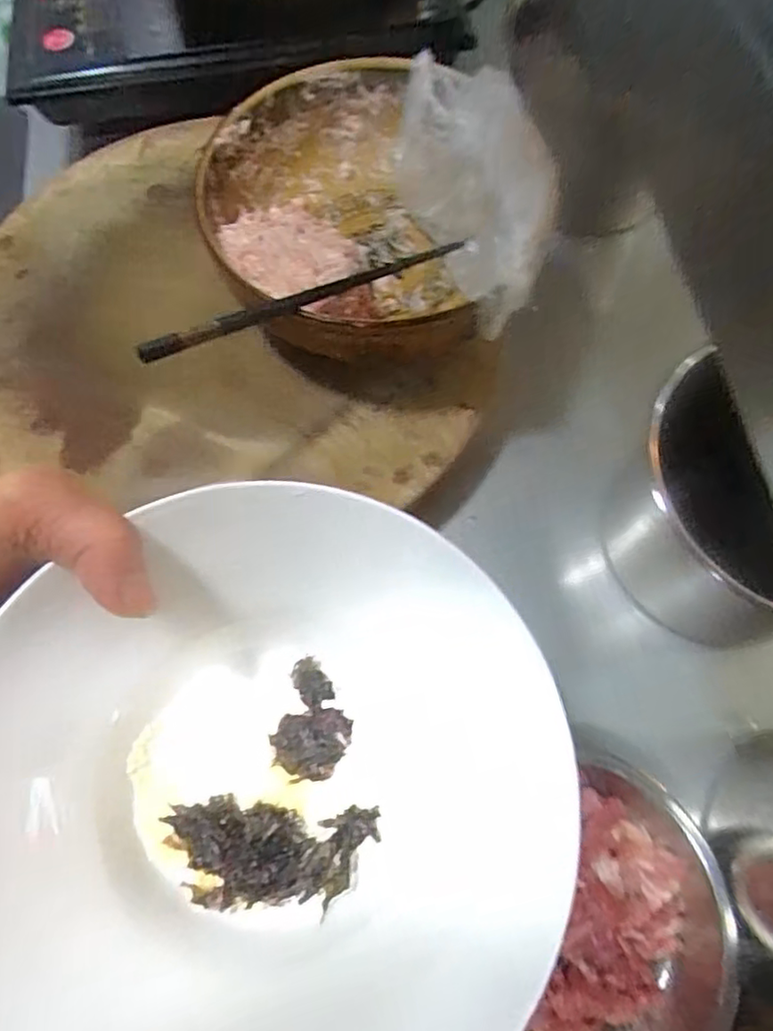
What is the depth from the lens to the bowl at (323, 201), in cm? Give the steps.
Opposite edges: (196, 206), (558, 206)
Physical size parallel to the image plane ≈ 21.6 cm
Size in the image = 558 - 196 = 362 px
Focal length ≈ 620 px
Distance from the camera = focal length · physical size / size in the image = 620 · 21.6 / 362 = 37.0 cm
